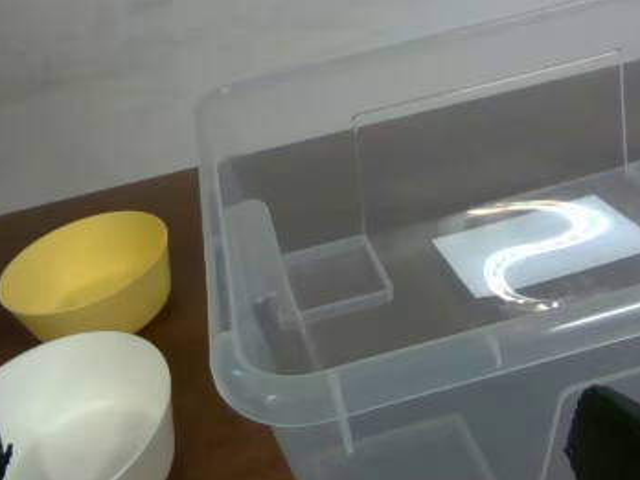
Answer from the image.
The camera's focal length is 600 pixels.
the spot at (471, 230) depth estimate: 0.427 m
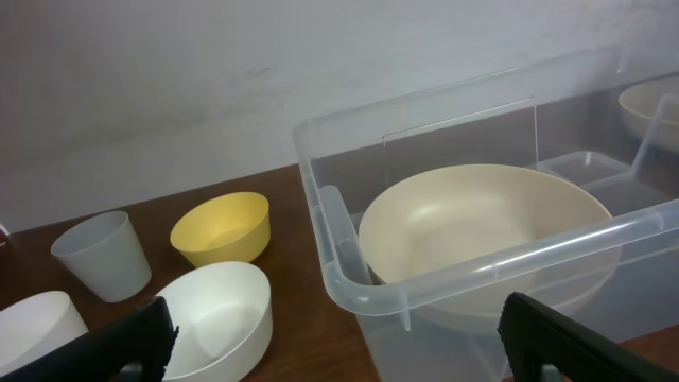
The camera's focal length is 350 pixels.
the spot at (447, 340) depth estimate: 0.197 m
